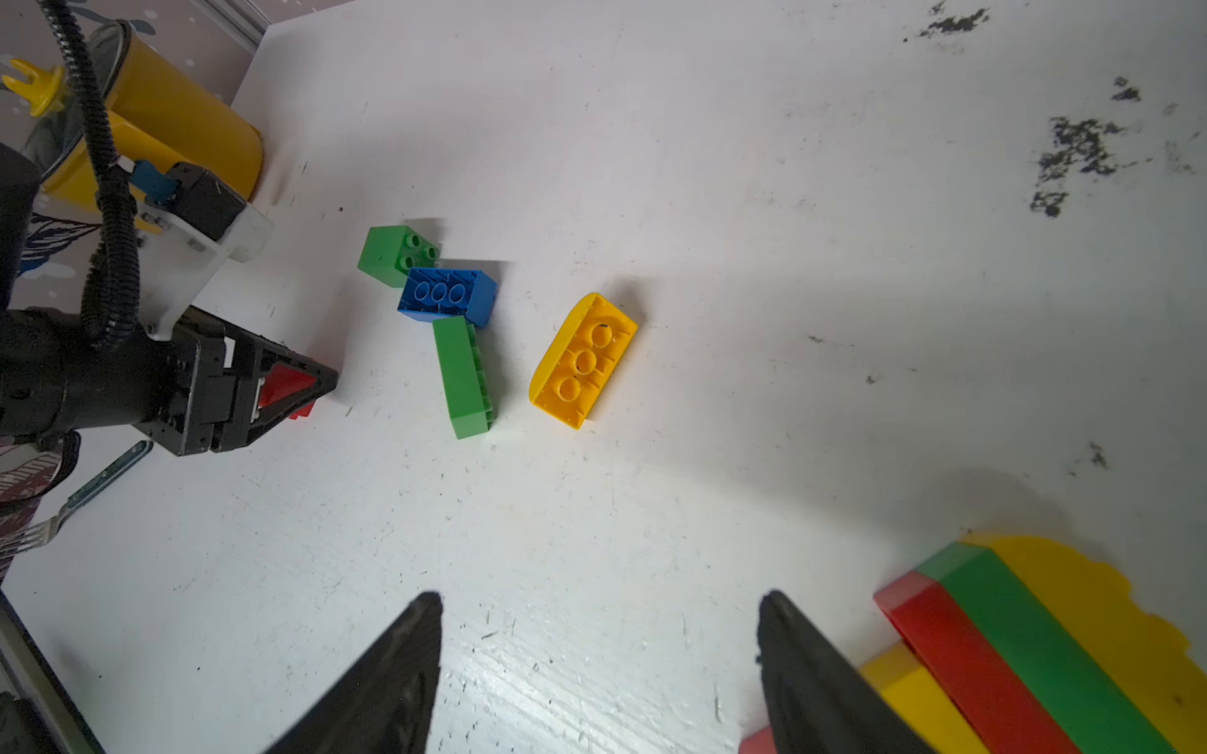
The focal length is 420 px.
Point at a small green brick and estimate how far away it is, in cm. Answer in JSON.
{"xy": [471, 412], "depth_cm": 23.9}
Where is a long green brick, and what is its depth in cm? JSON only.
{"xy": [1079, 695], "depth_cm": 12.4}
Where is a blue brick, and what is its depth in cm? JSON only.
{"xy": [442, 294], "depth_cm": 29.5}
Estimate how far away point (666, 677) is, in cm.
19.5
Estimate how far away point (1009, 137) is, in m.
0.198
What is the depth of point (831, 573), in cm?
18.1
